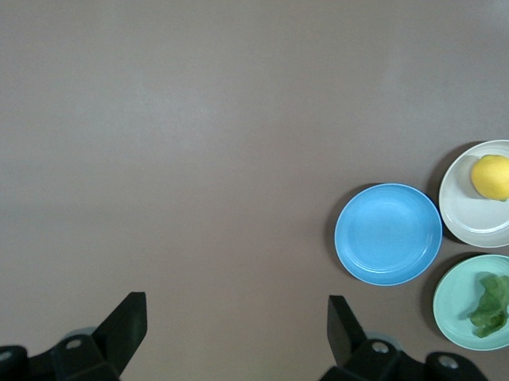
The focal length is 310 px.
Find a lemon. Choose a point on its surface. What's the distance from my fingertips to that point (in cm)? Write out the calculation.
Where the fingertips would meet: at (237, 310), depth ≈ 16.4 cm
Lemon: at (490, 176), depth ≈ 51.2 cm
Forward = object depth − fingertip depth = 51.2 − 16.4 = 34.8 cm
Right of the fingertips ≈ 40.2 cm
Down from the fingertips ≈ -9.1 cm
Total distance = √(forward² + right² + down²) = √(34.8² + 40.2² + (-9.1)²) = 53.9 cm
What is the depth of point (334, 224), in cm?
59.8
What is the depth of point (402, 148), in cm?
57.2
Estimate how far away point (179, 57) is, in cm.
56.2
